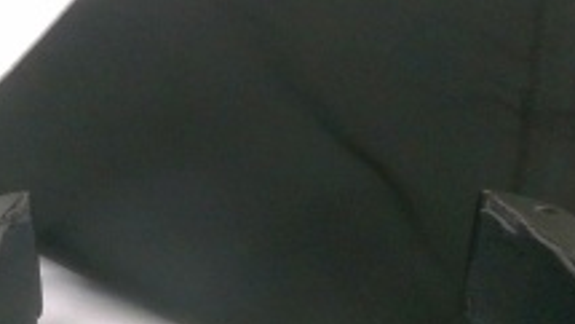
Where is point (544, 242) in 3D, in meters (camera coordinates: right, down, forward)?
(0.034, 0.011, 0.084)

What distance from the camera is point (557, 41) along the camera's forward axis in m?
0.191

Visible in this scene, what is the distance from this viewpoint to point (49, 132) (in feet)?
0.375

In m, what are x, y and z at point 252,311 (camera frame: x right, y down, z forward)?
(-0.007, 0.028, 0.107)

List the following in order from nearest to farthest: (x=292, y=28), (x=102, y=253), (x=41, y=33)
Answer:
(x=102, y=253)
(x=41, y=33)
(x=292, y=28)

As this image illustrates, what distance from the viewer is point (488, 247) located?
95 millimetres

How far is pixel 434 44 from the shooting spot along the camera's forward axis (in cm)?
17.6

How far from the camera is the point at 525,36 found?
0.618 ft

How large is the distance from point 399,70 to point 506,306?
87mm

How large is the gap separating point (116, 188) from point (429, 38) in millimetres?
106

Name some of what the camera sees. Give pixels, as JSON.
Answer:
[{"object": "cloth", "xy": [324, 111]}]

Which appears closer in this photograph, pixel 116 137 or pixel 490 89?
pixel 116 137

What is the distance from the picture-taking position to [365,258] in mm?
121

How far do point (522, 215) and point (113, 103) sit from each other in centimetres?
8.2

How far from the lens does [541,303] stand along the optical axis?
83 mm

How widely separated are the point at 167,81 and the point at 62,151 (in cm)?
3.1

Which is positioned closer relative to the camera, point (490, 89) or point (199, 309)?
point (199, 309)

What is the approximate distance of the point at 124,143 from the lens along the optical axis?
11.9cm
